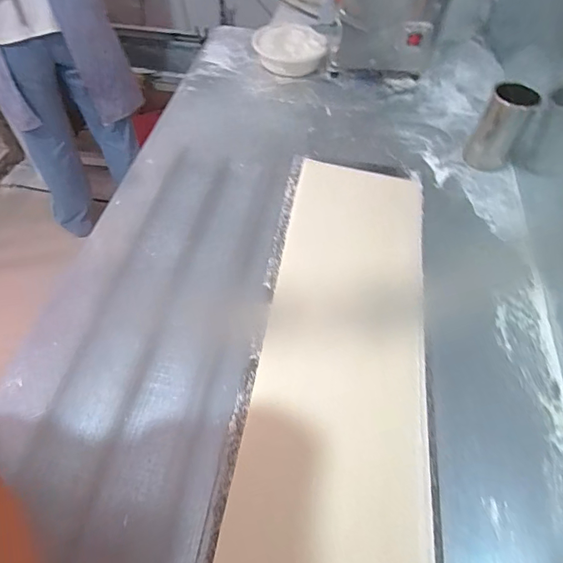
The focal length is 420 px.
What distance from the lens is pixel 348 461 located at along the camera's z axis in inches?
19.02

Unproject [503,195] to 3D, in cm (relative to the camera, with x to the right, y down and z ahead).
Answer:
(46.5, -18.0, 87.5)

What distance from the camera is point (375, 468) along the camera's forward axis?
474 mm

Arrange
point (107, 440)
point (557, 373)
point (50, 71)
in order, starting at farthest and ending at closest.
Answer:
1. point (50, 71)
2. point (557, 373)
3. point (107, 440)

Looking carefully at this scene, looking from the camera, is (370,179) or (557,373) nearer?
(557,373)

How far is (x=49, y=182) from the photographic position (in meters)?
1.602

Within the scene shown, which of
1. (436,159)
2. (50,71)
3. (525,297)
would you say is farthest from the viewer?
(50,71)

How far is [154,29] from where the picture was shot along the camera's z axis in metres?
1.770

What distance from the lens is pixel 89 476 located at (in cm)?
52.5

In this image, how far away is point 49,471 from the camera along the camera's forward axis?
1.725ft

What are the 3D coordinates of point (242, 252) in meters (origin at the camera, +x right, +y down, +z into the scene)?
(-0.069, -0.051, 0.733)

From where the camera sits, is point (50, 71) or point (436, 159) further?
point (50, 71)

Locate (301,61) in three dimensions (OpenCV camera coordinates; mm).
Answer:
(51, -570, 1079)

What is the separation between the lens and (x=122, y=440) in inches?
21.67

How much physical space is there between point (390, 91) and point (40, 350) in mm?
1005

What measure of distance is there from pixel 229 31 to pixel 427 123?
67.2 cm

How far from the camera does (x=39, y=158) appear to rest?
150.5cm

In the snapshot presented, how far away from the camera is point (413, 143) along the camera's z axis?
965mm

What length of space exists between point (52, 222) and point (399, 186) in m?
1.727

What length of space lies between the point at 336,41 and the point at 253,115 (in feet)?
0.953

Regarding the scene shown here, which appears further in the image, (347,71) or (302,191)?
(347,71)

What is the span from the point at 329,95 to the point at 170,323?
752 mm

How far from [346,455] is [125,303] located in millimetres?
411
